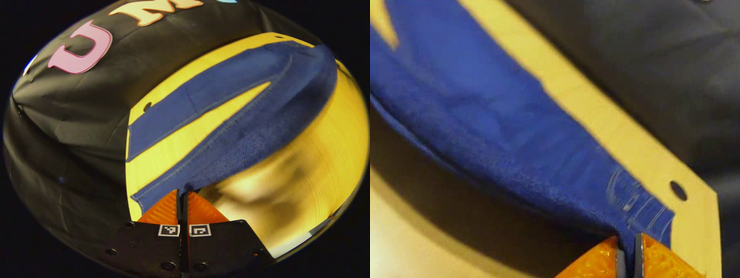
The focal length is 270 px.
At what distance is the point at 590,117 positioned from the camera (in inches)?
19.89

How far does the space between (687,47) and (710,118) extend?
7.57 inches

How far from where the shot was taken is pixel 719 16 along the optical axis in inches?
16.15

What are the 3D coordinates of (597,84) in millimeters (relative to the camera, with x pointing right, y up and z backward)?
(99, 147, -615)

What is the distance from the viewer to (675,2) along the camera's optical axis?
17.24 inches

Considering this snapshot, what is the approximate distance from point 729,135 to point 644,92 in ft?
0.789

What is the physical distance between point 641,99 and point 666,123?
0.089 m

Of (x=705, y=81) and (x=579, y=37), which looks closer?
(x=705, y=81)

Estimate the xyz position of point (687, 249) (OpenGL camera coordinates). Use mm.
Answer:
(197, -207, -349)

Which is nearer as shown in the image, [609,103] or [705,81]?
[705,81]

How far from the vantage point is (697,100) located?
0.514 metres

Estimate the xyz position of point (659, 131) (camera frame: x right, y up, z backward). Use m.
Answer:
(0.251, 0.020, -0.599)

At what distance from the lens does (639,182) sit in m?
0.424

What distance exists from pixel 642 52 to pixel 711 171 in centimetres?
39.2

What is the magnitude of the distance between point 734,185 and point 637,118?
0.347 m

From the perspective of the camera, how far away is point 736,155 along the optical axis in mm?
541

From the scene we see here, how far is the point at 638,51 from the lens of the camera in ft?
1.721

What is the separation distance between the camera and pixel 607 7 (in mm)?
507

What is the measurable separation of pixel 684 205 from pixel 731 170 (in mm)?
241

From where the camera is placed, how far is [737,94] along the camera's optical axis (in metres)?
0.461
